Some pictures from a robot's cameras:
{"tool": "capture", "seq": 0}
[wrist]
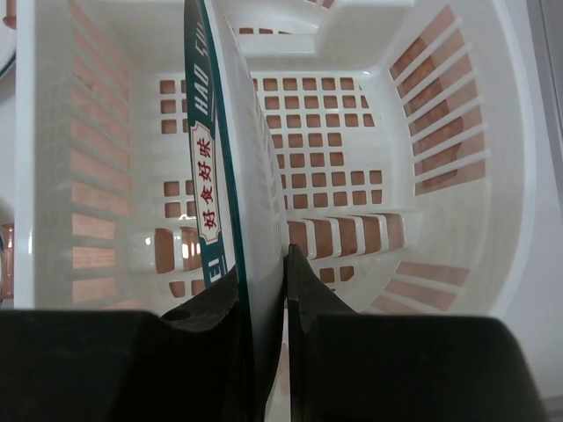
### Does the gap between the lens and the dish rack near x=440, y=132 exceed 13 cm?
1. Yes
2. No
1.

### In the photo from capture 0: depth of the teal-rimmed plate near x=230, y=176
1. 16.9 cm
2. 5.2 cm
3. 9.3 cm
3.

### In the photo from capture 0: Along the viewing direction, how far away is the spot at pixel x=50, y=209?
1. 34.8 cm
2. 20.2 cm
2.

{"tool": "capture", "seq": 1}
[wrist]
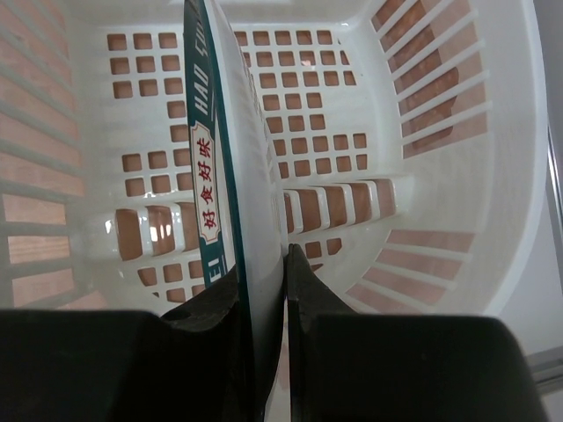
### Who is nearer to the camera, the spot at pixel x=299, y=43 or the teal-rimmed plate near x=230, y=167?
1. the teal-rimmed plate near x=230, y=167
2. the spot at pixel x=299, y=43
1.

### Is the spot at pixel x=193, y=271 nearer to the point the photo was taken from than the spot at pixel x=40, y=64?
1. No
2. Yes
1.

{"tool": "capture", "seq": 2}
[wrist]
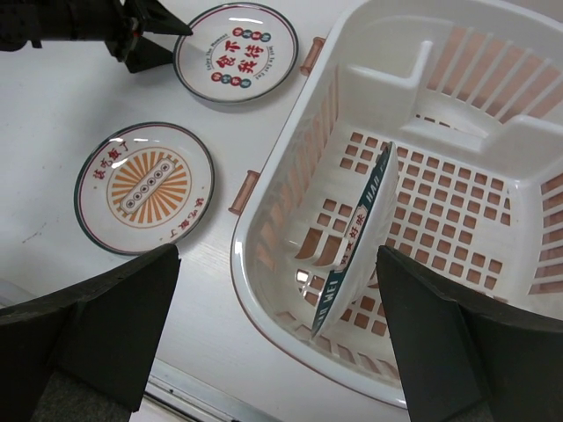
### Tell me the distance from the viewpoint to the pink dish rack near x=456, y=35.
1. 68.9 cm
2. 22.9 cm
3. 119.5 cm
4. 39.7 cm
4.

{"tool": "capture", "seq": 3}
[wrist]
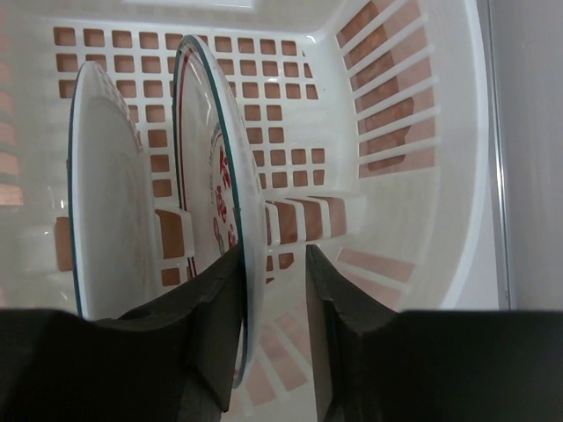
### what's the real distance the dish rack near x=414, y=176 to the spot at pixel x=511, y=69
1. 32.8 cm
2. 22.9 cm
1.

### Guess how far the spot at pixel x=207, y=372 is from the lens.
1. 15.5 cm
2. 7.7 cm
2.

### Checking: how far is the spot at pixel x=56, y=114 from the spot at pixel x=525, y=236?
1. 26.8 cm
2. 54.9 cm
2.

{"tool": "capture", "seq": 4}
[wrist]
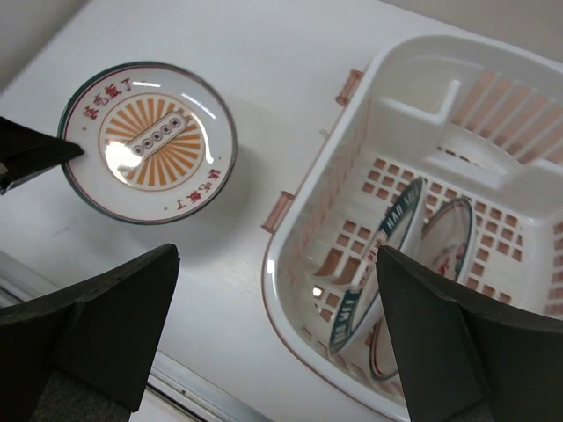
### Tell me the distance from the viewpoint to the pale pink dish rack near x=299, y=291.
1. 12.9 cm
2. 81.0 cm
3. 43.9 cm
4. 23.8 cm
3.

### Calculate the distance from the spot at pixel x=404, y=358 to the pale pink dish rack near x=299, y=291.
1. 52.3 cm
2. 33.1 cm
2.

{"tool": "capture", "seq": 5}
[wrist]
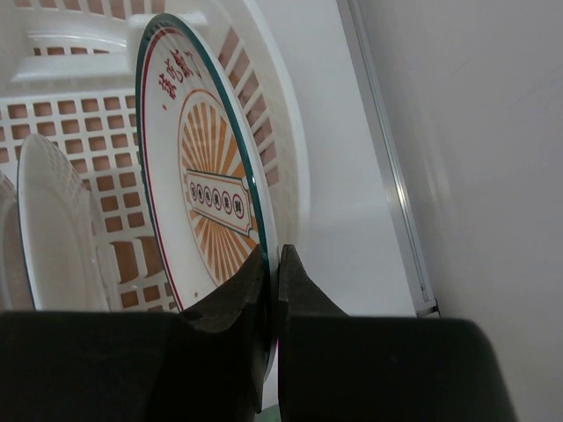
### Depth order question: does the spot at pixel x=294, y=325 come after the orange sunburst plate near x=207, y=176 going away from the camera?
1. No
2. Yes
1.

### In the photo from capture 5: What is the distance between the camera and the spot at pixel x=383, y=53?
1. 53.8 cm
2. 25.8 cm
1.

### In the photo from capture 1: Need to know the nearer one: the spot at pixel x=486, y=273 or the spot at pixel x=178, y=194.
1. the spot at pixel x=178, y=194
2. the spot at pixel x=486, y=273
2.

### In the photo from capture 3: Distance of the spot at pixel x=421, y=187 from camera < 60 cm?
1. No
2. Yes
2.

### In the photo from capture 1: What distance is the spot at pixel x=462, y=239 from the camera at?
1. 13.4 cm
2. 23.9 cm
2.

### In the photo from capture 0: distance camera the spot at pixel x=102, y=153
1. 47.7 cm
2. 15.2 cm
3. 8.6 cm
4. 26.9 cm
4.

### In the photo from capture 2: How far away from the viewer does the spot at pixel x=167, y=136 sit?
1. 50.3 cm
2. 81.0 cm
1.

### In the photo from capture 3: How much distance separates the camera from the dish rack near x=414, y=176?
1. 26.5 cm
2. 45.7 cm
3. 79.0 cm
1.

